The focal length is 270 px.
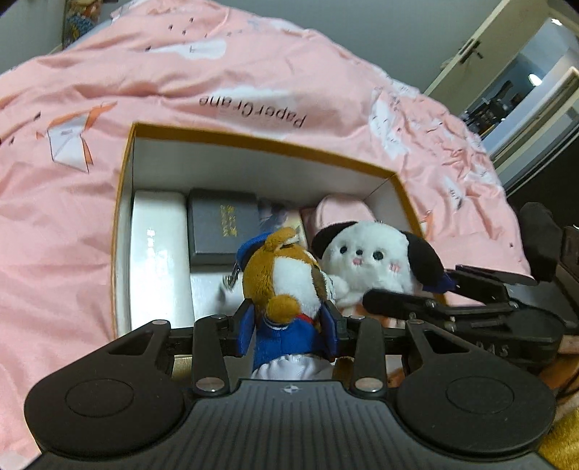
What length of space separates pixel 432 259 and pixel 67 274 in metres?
0.289

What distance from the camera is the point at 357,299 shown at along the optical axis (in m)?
0.186

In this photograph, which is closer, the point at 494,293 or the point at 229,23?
the point at 494,293

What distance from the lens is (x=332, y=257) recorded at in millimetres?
205

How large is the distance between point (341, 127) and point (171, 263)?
36.4 cm

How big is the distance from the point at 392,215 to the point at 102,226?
32.1 cm

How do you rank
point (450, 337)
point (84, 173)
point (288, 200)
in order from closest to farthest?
point (450, 337) → point (84, 173) → point (288, 200)

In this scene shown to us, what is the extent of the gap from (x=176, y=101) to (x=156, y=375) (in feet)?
1.276

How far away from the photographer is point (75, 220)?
0.181m

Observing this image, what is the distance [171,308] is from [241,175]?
14.4 cm

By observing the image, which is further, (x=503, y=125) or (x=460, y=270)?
(x=503, y=125)

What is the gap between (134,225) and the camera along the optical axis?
219 millimetres

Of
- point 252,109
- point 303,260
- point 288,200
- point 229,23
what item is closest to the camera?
point 303,260

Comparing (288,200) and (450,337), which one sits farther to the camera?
(288,200)

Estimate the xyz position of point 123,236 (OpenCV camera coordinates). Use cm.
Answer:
(-13.0, -0.3, 18.1)

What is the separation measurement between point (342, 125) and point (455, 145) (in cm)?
64.5

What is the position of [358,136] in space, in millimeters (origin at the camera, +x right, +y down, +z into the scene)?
(121, -188, 449)

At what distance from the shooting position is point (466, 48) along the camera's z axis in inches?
48.21

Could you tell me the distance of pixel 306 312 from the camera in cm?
13.6

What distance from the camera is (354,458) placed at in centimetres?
3.8

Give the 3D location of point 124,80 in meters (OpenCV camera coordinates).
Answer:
(-0.231, -0.224, 0.271)

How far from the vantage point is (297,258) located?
147 mm

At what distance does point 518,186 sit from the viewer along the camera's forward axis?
1.529 metres
